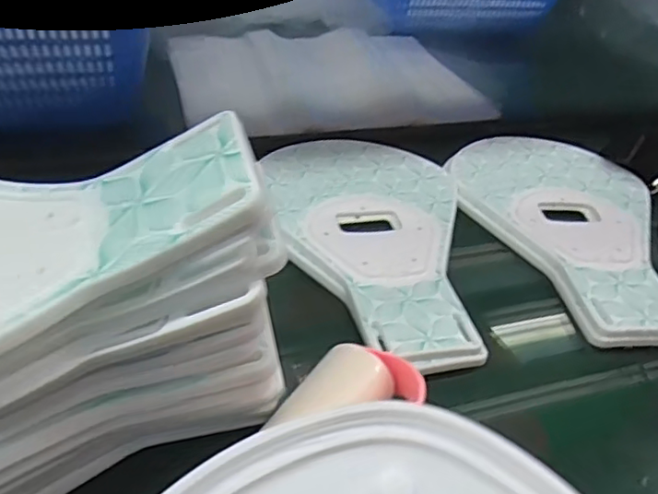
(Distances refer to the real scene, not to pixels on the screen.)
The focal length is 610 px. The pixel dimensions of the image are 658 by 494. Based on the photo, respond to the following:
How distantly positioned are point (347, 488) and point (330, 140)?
460mm

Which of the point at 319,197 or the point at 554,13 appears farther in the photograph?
the point at 554,13

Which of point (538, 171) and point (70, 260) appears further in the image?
point (538, 171)

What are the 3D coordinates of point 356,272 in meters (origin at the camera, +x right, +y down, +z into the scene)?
(0.019, 0.017, 0.420)

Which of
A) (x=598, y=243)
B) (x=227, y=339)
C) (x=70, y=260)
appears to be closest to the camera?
(x=70, y=260)

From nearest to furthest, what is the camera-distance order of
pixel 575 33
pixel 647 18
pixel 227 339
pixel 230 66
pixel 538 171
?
1. pixel 227 339
2. pixel 538 171
3. pixel 230 66
4. pixel 647 18
5. pixel 575 33

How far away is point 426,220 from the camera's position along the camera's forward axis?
47.8 centimetres

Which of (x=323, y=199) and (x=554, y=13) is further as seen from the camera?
(x=554, y=13)

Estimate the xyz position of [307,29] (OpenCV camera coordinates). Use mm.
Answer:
(-28, -287, 801)

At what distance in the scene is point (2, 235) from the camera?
0.811 ft

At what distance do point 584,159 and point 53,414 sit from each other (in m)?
0.510

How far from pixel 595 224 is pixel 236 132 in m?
0.366

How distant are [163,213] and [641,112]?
39.96 inches

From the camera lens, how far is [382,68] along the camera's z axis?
0.689m

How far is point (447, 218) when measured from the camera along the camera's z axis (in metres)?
0.480

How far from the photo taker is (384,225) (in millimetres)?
478

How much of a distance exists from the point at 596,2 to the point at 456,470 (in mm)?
1252

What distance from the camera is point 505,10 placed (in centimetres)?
84.0

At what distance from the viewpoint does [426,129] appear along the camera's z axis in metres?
0.603

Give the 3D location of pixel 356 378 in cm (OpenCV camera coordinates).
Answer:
(1.4, 6.8, 31.7)

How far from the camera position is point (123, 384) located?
25.8cm

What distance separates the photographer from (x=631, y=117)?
3.372 ft

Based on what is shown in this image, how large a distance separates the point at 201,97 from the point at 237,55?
10.0cm
